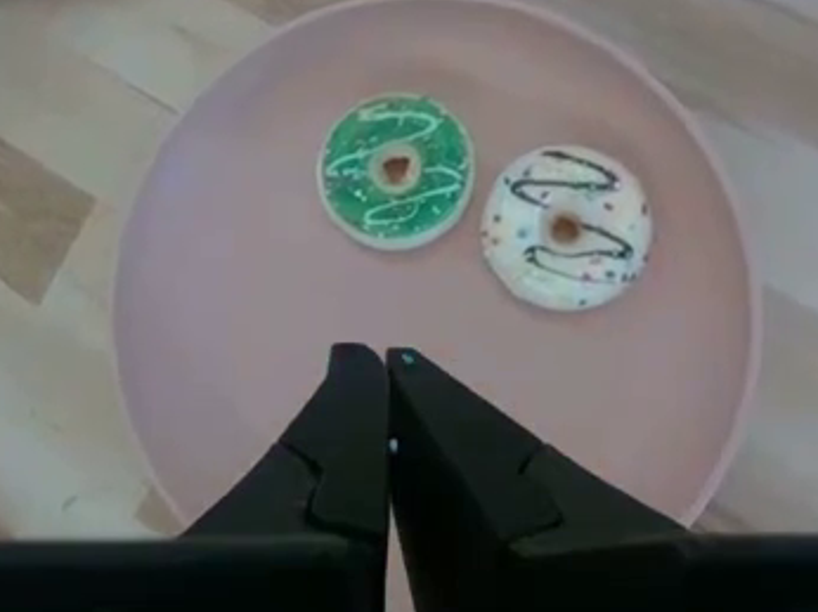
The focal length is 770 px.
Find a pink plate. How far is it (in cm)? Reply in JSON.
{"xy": [251, 287], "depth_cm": 26.4}
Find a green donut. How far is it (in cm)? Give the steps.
Position in the image: (398, 154)
Endpoints: (317, 172), (471, 172)
Size in pixels = 471 - 317 = 154 px
Actual size ≈ 4.8 cm
Depth = focal length * actual size / size in pixels = 770 * 4.8 / 154 = 24.0 cm
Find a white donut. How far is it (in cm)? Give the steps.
Position in the image: (568, 225)
Endpoints: (483, 229), (651, 229)
Size in pixels = 651 - 483 = 168 px
Actual size ≈ 4.8 cm
Depth = focal length * actual size / size in pixels = 770 * 4.8 / 168 = 22.0 cm
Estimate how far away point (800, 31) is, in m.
0.24
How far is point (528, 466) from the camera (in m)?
0.07
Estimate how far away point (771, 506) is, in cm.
22.8
